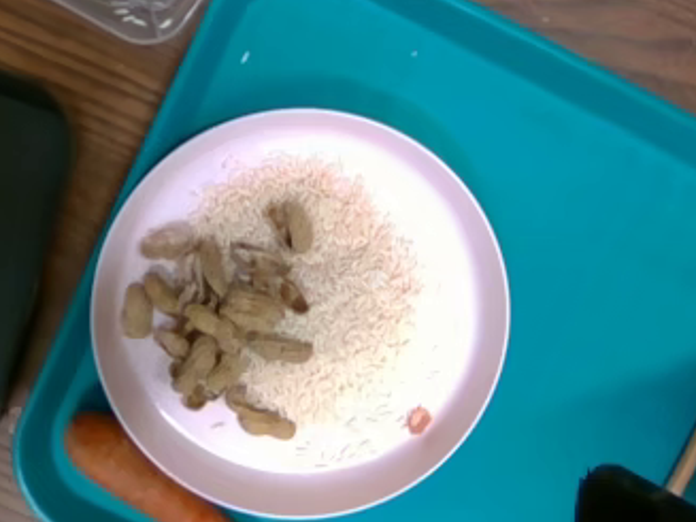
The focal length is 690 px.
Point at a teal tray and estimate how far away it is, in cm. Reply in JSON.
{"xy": [652, 216], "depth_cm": 32.2}
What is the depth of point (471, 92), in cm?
31.5
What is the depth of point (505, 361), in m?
0.330
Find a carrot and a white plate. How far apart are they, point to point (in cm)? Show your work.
Carrot: pixel (107, 457), depth ~ 31.2 cm
White plate: pixel (235, 467), depth ~ 33.1 cm
Offset across the image ~ 5.8 cm
Depth offset = 33.1 - 31.2 = 1.9 cm
Straight-line distance = sqrt(offset across the image**2 + depth offset**2) = sqrt(5.8**2 + 1.9**2) = 6.1 cm
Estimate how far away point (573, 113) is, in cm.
31.6
